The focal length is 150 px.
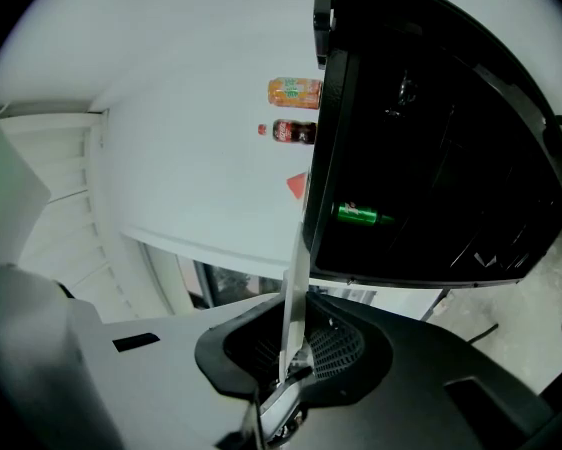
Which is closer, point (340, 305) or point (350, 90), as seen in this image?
point (340, 305)

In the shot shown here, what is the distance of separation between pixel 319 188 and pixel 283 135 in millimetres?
246

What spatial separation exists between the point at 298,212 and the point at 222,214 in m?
0.349

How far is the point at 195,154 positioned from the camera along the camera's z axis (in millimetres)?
597

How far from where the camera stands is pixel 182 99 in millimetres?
505

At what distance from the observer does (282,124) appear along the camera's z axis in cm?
32.9

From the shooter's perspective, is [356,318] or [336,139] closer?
[356,318]

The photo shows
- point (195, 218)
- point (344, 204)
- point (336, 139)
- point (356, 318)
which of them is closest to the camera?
point (356, 318)

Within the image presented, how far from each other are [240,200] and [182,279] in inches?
45.94

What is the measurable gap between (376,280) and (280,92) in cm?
41.7

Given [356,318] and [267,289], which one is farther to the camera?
[267,289]

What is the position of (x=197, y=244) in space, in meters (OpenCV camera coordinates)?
(-0.462, 0.108, 0.796)

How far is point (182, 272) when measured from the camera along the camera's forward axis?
1260 millimetres

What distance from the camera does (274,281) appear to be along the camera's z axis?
1.176m

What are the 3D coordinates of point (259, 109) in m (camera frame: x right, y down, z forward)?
(-0.088, -0.420, 0.475)

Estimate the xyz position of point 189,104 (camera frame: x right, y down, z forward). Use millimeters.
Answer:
(-412, -514, 510)

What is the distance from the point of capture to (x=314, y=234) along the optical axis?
0.713 ft

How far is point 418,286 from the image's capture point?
0.238m

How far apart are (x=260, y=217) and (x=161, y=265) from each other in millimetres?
1332

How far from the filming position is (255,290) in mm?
1261

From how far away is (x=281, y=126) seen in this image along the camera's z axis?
0.331 metres

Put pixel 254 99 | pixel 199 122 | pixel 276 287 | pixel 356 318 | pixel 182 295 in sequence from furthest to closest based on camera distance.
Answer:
pixel 182 295 → pixel 276 287 → pixel 199 122 → pixel 254 99 → pixel 356 318

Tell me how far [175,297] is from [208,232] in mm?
1316
